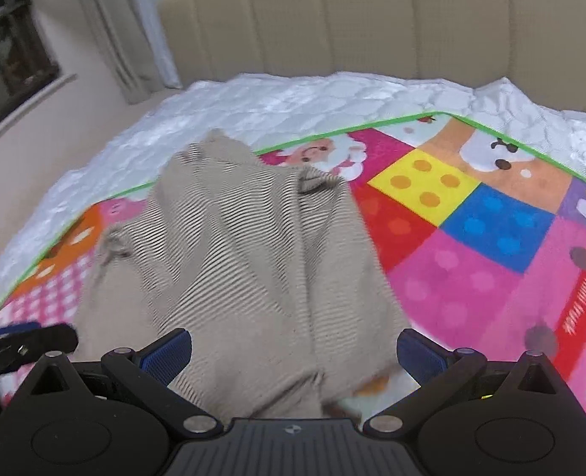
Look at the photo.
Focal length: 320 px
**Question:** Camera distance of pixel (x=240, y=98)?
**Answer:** 61.9 cm

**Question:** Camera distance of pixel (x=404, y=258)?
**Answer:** 25.8 cm

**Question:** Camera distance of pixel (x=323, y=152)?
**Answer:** 39.0 cm

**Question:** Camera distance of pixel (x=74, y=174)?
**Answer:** 59.3 cm

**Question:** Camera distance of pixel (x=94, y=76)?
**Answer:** 120.3 cm

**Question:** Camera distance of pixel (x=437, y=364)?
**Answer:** 8.9 cm

